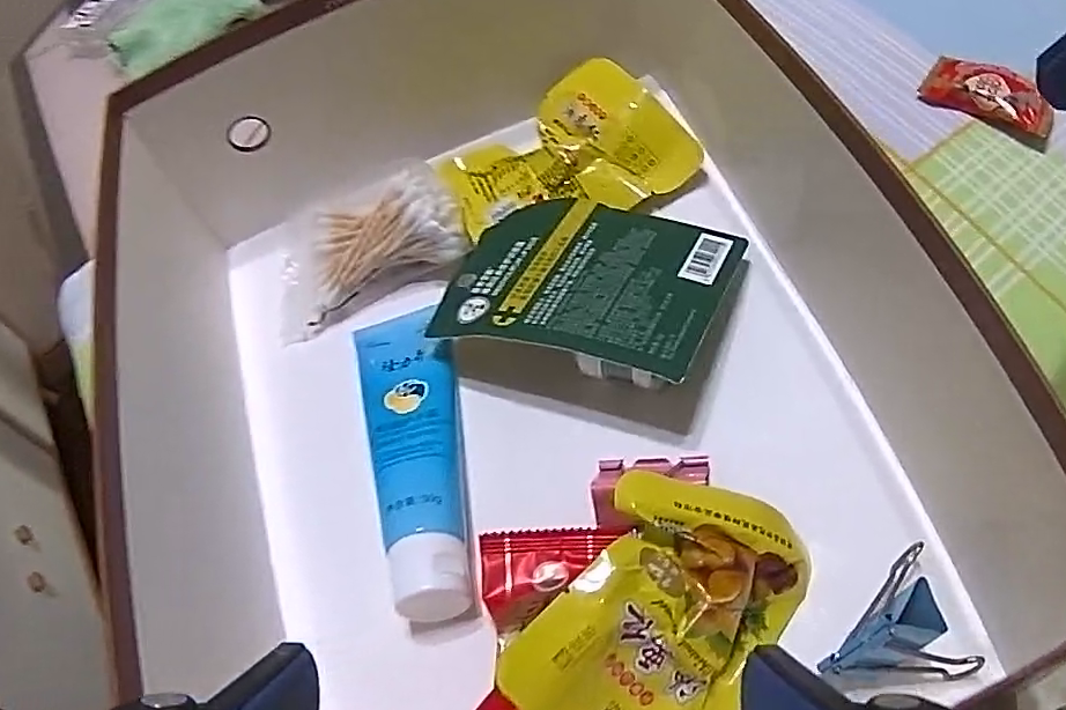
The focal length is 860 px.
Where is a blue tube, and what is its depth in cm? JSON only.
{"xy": [405, 456], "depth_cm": 32.1}
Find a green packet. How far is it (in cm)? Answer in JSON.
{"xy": [594, 289], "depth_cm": 32.5}
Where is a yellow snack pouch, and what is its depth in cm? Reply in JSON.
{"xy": [651, 640], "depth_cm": 25.7}
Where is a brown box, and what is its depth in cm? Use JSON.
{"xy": [835, 198], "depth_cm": 25.8}
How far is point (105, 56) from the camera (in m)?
0.59
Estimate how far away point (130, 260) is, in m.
0.30
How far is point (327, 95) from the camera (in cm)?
36.8
